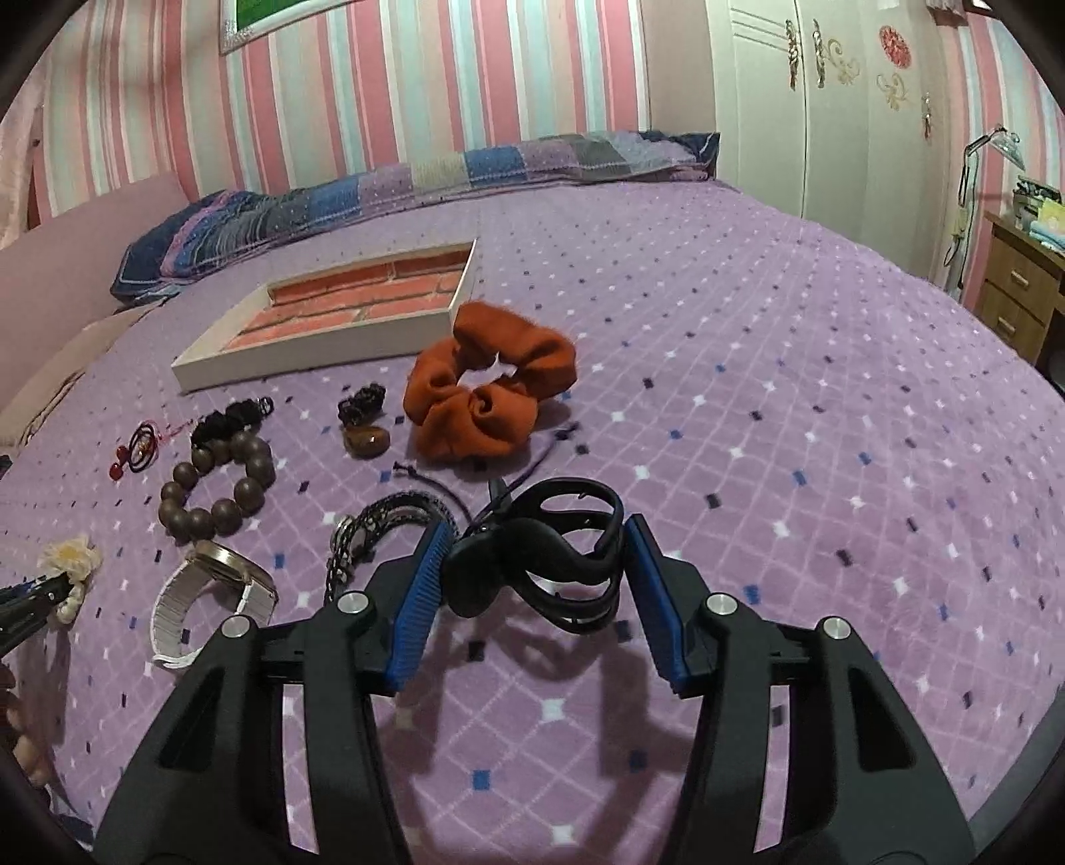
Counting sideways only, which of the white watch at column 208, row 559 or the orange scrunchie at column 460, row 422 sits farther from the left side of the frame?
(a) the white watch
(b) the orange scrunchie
b
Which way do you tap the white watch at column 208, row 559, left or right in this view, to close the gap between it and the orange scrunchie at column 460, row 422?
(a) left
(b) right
b
